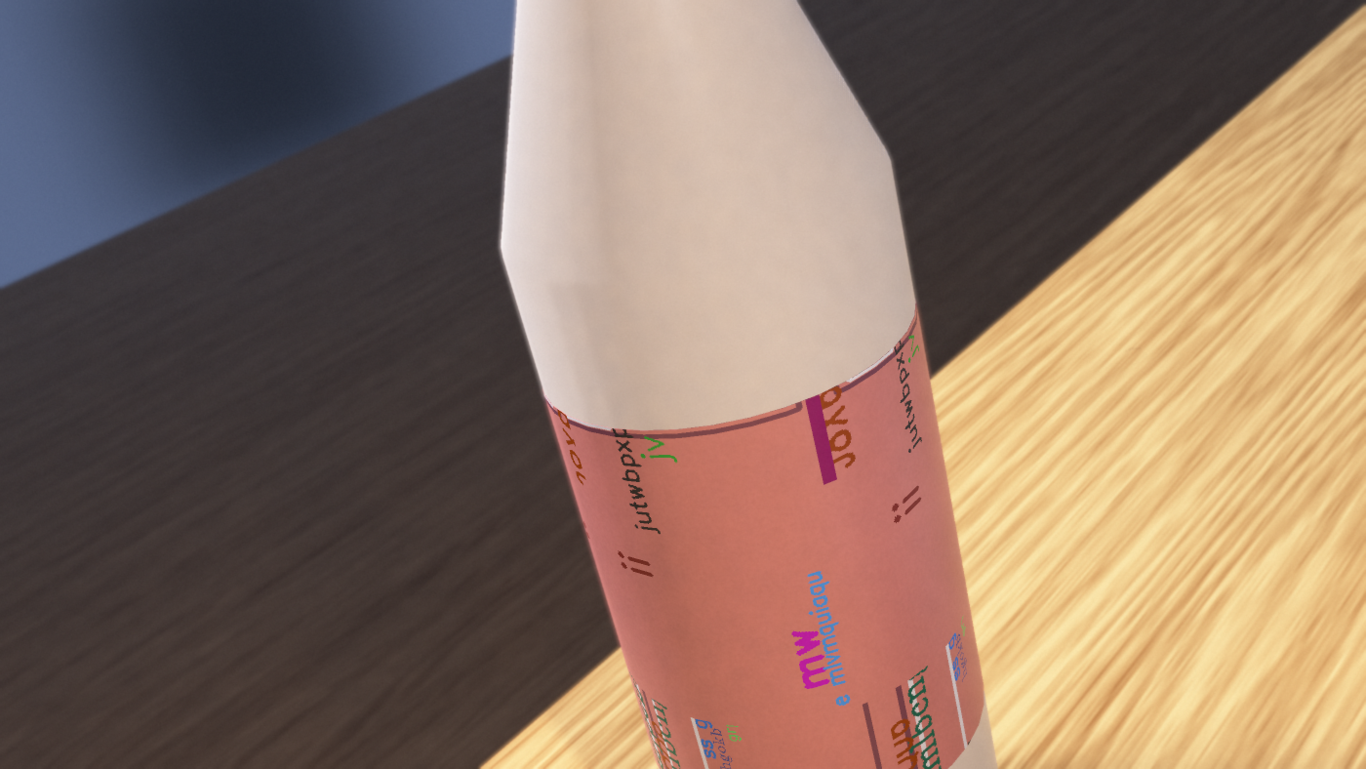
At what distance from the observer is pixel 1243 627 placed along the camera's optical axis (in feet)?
1.036

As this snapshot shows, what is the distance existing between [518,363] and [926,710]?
275.4cm

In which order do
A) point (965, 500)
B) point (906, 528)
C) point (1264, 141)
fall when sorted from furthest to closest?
point (1264, 141) → point (965, 500) → point (906, 528)

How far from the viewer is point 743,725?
229mm

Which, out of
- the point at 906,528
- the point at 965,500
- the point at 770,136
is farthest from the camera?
the point at 965,500

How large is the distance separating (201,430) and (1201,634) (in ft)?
9.615

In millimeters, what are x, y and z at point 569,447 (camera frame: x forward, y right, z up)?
(223, -17, -10)

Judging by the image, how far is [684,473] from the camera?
20.9 centimetres

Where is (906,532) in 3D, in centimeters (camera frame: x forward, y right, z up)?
(22.2, 3.4, -2.2)

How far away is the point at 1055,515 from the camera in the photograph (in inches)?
14.56

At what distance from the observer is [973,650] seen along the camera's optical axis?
24.7cm

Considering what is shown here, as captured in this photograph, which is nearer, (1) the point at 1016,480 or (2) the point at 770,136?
(2) the point at 770,136

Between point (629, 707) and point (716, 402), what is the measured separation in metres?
0.157

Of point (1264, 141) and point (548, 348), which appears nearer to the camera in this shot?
point (548, 348)

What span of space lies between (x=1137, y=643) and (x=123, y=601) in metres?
2.386

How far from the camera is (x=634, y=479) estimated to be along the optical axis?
0.213m

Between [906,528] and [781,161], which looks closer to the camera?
[781,161]

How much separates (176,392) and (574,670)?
165.5 cm

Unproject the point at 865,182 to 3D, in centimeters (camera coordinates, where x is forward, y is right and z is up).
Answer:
(20.4, 2.6, 2.8)

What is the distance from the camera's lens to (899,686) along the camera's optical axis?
0.229 metres

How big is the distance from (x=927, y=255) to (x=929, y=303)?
240 millimetres

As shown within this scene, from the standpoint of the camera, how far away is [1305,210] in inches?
19.59

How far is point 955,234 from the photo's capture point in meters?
3.036
